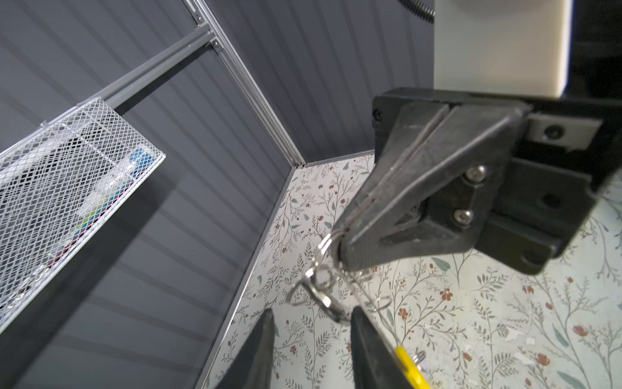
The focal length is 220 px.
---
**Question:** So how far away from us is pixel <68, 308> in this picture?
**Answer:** 34.1 centimetres from the camera.

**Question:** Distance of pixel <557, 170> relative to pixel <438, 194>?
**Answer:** It comes to 4.1 centimetres.

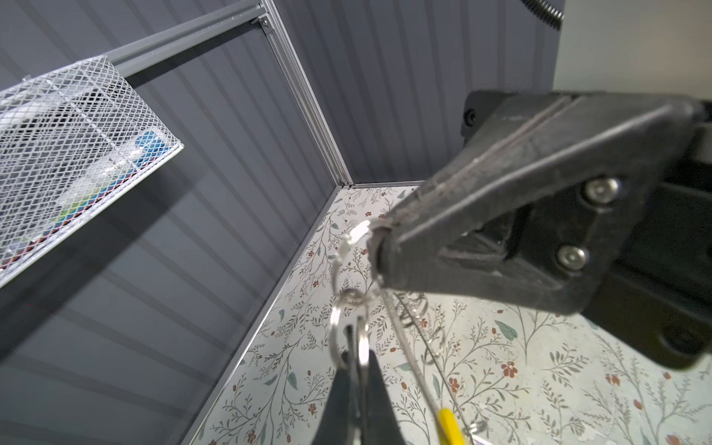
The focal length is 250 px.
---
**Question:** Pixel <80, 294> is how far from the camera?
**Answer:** About 33.8 centimetres from the camera.

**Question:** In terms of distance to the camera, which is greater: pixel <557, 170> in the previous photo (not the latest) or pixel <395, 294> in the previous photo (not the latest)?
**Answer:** It would be pixel <395, 294> in the previous photo (not the latest).

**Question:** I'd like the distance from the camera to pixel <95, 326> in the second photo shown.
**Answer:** The depth is 35.0 centimetres.

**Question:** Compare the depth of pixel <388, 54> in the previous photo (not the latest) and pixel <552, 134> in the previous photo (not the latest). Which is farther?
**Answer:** Pixel <388, 54> in the previous photo (not the latest) is more distant.

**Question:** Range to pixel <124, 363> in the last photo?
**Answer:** I'd estimate 37.8 centimetres.

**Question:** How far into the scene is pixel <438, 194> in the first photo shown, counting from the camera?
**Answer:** Close to 10.4 centimetres.

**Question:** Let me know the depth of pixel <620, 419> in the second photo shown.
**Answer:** The depth is 27.0 centimetres.

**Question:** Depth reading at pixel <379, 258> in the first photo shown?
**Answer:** Pixel <379, 258> in the first photo shown sits about 8.8 centimetres away.

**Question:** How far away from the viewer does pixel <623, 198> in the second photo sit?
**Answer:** About 6.8 centimetres.

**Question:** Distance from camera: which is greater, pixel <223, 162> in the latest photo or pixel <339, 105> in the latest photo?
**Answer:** Pixel <339, 105> in the latest photo is more distant.

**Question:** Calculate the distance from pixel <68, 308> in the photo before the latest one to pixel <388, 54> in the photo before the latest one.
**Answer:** Looks like 76.1 centimetres.

